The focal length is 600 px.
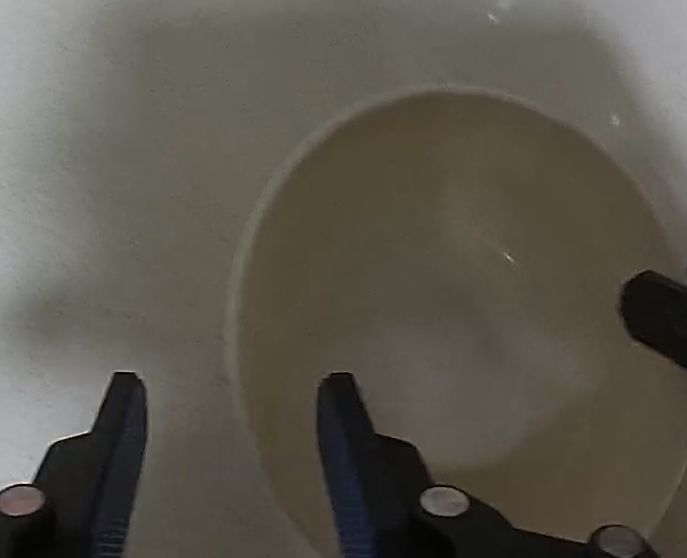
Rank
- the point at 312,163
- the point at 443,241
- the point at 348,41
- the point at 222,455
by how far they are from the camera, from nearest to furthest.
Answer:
1. the point at 312,163
2. the point at 222,455
3. the point at 443,241
4. the point at 348,41

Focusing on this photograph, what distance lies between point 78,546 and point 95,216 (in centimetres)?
11.5

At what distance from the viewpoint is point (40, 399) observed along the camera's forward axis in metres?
0.145

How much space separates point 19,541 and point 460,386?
0.133 m

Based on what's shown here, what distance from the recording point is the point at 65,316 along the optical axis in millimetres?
153

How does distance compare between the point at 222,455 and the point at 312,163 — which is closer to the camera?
the point at 312,163

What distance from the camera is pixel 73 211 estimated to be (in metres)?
0.161

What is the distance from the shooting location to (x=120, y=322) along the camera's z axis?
157mm

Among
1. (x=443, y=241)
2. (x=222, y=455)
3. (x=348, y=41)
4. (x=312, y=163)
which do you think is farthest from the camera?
(x=348, y=41)

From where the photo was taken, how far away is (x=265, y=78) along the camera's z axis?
0.190 m

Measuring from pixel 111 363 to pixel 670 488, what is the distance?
5.96 inches

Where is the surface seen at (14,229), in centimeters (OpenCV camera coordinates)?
(-9.5, -1.4, 15.4)

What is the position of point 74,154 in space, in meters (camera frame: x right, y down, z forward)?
(-0.081, -0.038, 0.166)

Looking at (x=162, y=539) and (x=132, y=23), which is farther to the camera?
(x=132, y=23)

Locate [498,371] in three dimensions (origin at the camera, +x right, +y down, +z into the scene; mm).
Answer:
(48, 28, 177)

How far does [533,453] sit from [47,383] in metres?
0.138

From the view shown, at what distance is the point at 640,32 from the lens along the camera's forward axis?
0.839 feet

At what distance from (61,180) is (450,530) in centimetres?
14.6

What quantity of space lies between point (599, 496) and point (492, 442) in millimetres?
38

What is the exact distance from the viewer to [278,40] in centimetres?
19.6

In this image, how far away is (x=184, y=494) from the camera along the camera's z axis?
150 mm

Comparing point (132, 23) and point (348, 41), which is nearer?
point (132, 23)

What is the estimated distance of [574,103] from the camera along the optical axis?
0.225m
